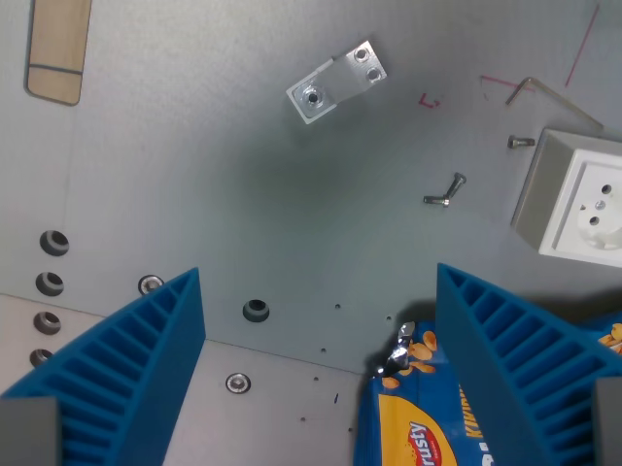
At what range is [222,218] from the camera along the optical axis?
0.336m

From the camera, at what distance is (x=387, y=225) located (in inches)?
13.38

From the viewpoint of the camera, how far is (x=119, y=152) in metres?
0.320

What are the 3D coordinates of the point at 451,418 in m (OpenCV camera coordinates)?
(0.084, 0.104, 0.358)

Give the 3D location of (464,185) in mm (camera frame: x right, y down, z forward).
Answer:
(85, -34, 331)

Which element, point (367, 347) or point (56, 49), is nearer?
point (56, 49)

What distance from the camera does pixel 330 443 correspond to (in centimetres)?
40.3

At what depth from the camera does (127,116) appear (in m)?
0.312

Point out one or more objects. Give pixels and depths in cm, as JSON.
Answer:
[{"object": "shiny metal bracket", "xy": [337, 81], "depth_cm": 29.2}, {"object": "thin bent metal key", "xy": [559, 99], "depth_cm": 31.2}, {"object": "small wing bolt", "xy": [454, 185], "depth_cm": 33.1}, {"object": "short grey screw", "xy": [521, 142], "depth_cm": 31.9}, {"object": "wooden strip", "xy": [58, 49], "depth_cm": 29.8}, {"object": "grey metal counter", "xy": [194, 194], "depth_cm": 33.0}]

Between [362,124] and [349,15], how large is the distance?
0.055 metres

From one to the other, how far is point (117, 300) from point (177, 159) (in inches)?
3.84

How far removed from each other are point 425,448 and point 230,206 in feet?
0.630

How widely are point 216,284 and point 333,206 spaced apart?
0.086m

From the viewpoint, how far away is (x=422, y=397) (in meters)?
0.354

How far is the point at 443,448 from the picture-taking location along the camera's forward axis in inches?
14.48

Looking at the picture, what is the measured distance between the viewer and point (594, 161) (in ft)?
0.931

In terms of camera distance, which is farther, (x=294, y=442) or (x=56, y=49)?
(x=294, y=442)
